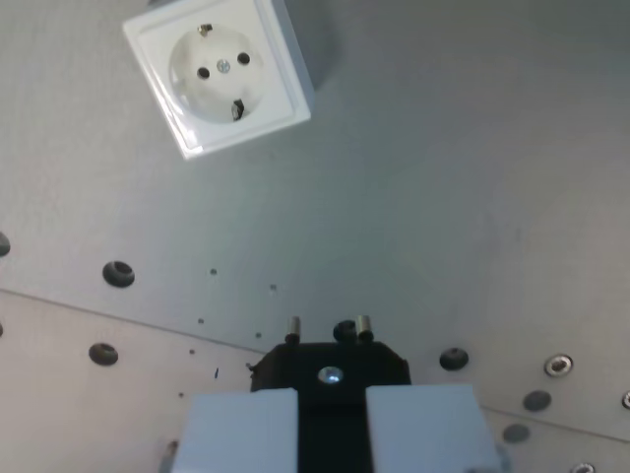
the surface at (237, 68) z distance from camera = 0.26 m
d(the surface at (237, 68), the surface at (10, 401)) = 0.28 m
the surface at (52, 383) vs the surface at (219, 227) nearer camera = The surface at (219, 227)
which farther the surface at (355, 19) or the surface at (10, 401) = The surface at (10, 401)
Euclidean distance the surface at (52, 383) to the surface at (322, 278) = 0.19 m
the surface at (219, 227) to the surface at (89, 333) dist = 0.11 m
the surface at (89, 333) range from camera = 0.37 m
